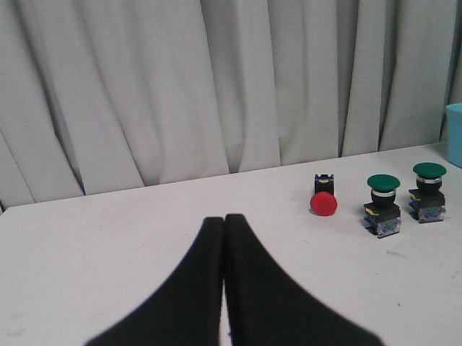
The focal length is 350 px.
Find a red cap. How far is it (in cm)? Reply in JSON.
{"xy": [323, 203], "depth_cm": 51.5}
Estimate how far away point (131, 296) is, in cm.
41.2
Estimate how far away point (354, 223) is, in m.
0.50
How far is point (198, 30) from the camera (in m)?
0.57
